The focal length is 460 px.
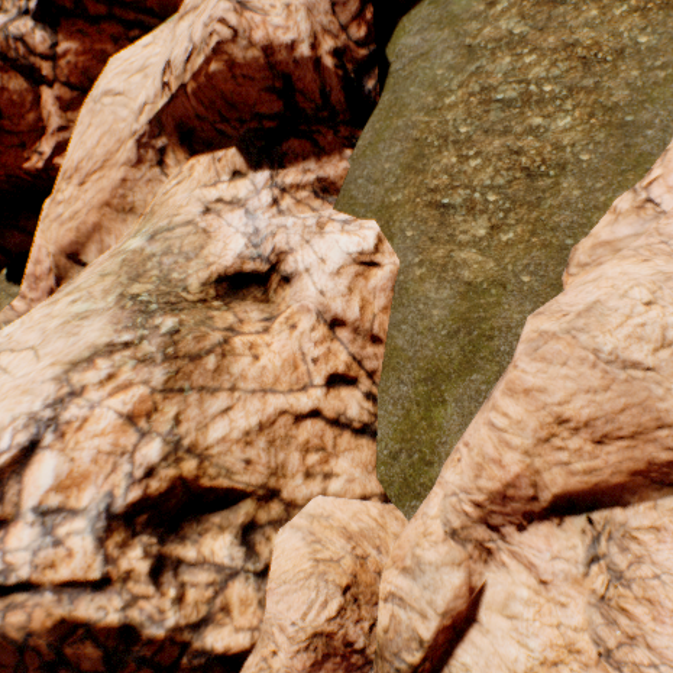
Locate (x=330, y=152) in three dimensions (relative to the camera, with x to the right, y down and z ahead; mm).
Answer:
(-128, -5209, 12697)

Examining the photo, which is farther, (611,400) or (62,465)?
(62,465)

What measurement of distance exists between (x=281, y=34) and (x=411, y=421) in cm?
1048

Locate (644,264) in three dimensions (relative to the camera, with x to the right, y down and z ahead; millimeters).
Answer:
(4934, -1158, 6841)

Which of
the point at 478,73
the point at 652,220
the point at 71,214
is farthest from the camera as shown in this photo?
the point at 71,214

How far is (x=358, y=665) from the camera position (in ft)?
26.9

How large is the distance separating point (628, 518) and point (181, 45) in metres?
15.6

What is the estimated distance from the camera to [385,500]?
10.4 metres

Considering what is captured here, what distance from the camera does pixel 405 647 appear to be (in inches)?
300

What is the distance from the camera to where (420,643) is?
748cm

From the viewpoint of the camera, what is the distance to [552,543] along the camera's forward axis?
23.7 ft

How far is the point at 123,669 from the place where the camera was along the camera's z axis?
8063mm

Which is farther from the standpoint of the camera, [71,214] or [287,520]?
[71,214]

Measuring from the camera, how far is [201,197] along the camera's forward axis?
12712 millimetres

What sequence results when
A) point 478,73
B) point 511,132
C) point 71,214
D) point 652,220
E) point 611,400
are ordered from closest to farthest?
point 611,400
point 652,220
point 511,132
point 478,73
point 71,214

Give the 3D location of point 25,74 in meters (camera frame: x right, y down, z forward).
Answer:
(-12.51, -10.72, 19.32)

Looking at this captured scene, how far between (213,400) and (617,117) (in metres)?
10.4

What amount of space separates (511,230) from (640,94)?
396 centimetres

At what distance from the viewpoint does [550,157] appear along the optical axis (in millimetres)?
9782

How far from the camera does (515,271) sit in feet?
32.1

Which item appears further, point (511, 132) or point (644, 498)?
point (511, 132)

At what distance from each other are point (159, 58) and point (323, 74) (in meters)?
7.36

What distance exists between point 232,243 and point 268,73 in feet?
15.6
